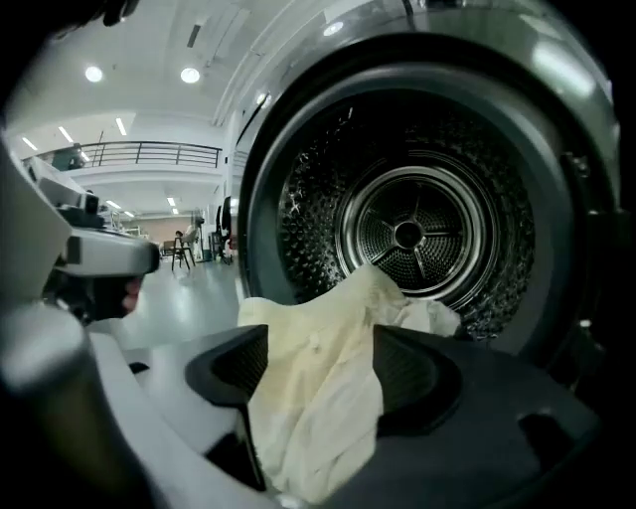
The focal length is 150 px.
Query: depth from camera for the spot at pixel x=385, y=161
Report lengths in cm.
Result: 47.5 cm
Query: Does the camera see the spot at pixel x=226, y=257 at a greater distance than the spot at pixel x=408, y=282? True or false?
Result: true
Query: Give me the range from the camera to the spot at pixel x=368, y=169. Report lengths in cm.
Result: 52.1 cm
Query: Which is the more faraway one, the spot at pixel x=317, y=192 or the spot at pixel x=190, y=170?
Result: the spot at pixel x=190, y=170
